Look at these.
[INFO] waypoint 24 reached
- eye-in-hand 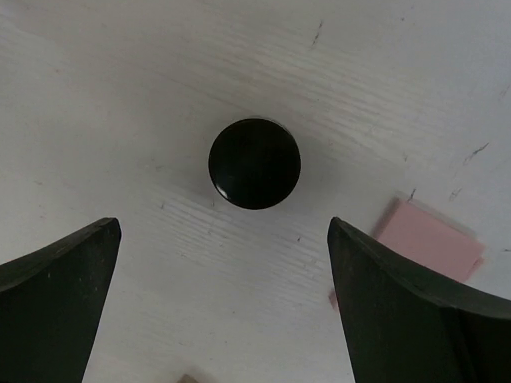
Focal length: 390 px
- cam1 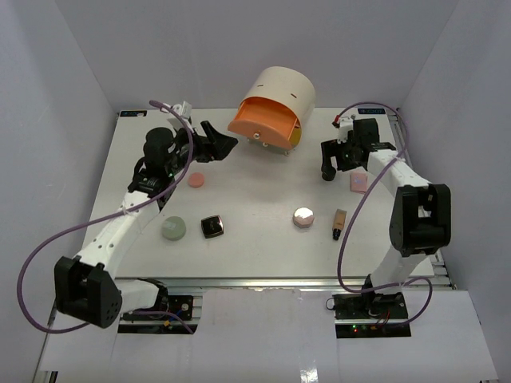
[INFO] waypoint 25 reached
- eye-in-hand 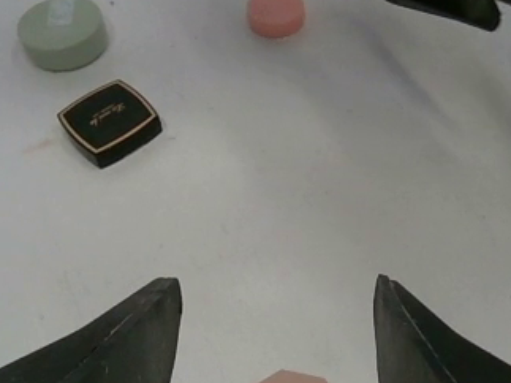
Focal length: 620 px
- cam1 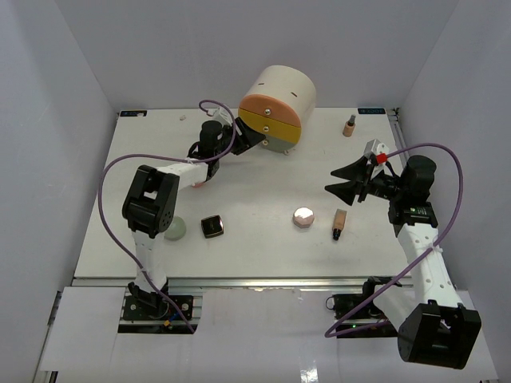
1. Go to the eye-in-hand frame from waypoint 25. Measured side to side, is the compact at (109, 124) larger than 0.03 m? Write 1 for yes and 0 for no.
1
